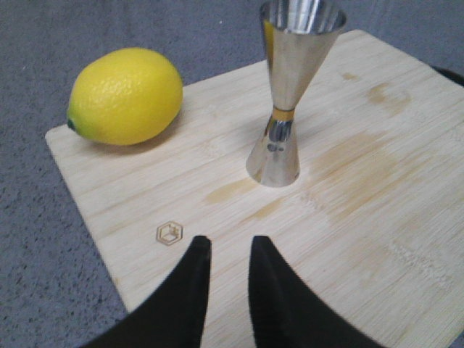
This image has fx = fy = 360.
Is the lemon more than 20 cm in width? (Y/N)

N.

Where is the lemon relative to the jigger in the image, left or right?

left

